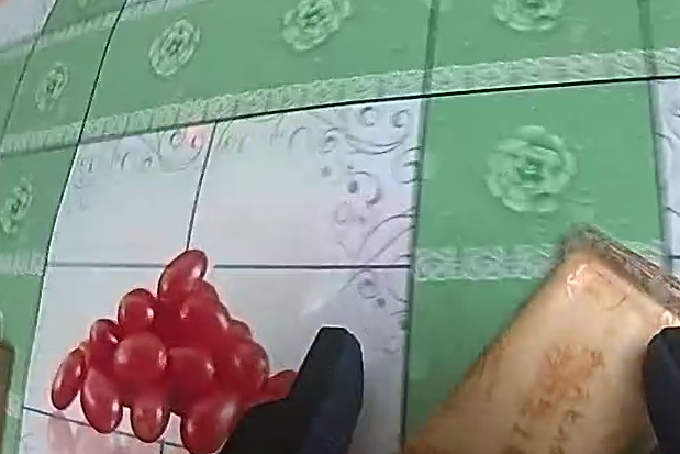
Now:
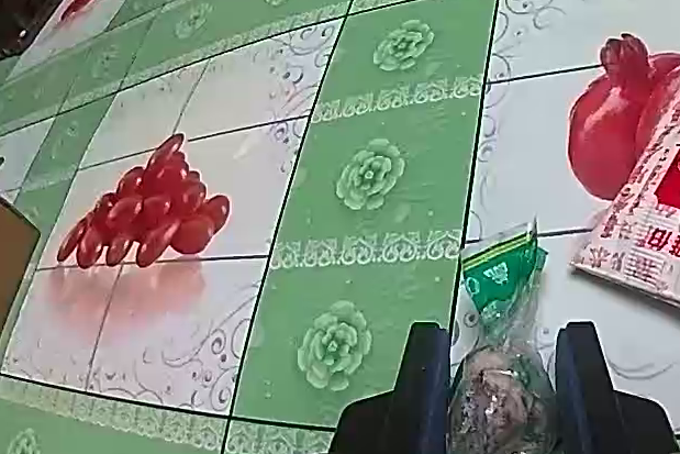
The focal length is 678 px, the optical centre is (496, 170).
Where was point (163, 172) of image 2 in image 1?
[187, 309]
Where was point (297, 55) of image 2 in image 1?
[361, 153]
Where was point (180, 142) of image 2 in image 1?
[203, 265]
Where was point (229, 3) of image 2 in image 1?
[224, 30]
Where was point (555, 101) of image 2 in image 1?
out of view
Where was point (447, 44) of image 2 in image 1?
[598, 178]
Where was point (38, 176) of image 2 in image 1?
out of view
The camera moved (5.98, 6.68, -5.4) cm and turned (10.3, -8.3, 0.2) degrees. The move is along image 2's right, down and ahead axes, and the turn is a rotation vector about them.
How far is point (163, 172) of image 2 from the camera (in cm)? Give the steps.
Same point in image 1: (187, 309)
Lens distortion: too large to triangulate
Depth by eye ≈ 22.2 cm
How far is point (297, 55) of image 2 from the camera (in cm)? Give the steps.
Same point in image 1: (361, 153)
Lens distortion: too large to triangulate
Depth by eye ≈ 22.8 cm
